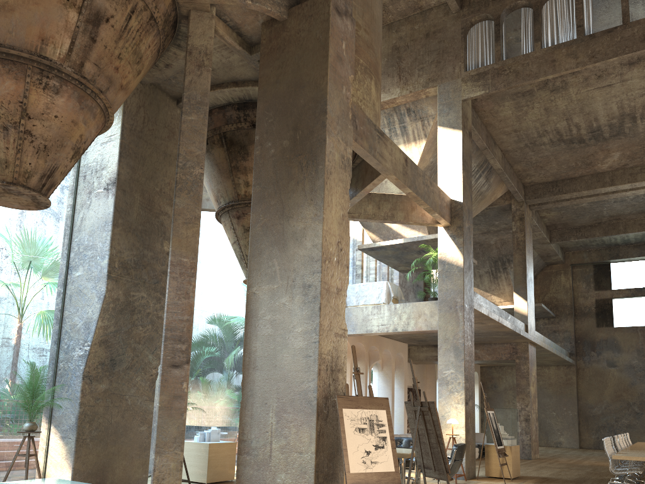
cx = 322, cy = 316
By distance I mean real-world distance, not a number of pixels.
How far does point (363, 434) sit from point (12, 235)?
42288 millimetres

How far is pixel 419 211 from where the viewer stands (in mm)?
12775

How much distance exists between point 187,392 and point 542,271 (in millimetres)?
24851

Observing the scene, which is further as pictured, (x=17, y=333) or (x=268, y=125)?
(x=17, y=333)

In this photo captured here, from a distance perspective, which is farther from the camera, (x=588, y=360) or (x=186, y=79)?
(x=588, y=360)

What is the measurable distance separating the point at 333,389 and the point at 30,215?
42.5 m

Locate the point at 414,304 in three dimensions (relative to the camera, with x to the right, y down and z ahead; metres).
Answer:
(2.24, -0.30, 13.47)

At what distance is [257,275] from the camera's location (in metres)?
6.74

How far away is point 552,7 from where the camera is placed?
1272 centimetres

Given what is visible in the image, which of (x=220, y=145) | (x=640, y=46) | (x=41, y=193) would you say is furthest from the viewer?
(x=640, y=46)

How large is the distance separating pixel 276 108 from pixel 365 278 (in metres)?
51.5

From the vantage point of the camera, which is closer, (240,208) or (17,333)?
(240,208)

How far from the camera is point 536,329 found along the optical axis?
2728 centimetres

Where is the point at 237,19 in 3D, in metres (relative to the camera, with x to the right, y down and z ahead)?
(-1.12, -3.94, 7.34)

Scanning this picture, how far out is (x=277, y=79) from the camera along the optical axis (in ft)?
23.2

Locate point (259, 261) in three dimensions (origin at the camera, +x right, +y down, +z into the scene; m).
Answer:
(-0.77, -0.68, 6.76)

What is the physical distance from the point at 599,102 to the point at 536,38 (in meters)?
2.92

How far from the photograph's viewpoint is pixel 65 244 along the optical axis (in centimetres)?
3412

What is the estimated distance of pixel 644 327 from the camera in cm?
2510

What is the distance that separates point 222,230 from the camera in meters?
56.5

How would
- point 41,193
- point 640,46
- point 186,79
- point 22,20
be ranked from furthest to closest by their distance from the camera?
point 640,46 > point 186,79 > point 41,193 > point 22,20

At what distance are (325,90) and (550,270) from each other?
23.6m

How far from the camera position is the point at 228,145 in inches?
371
